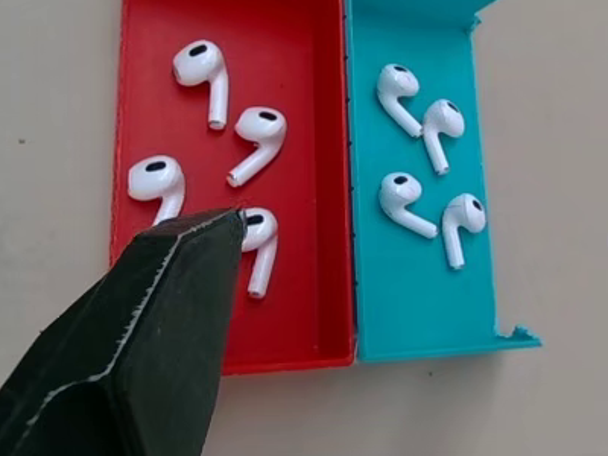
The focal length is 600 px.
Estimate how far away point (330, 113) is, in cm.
22.2
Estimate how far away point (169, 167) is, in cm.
19.9
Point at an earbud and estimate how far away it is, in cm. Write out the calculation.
Pixel: (198, 63)
Edge pixels: (185, 46), (227, 106)
Span in the image = √((227 - 185)² + (106 - 46)²) = 73 px
Actual span ≈ 2.5 cm
Depth = focal length · actual span / span in the image = 600 · 2.5 / 73 = 20.5 cm
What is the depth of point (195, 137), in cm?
21.8
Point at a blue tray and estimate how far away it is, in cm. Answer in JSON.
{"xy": [421, 309], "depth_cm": 23.7}
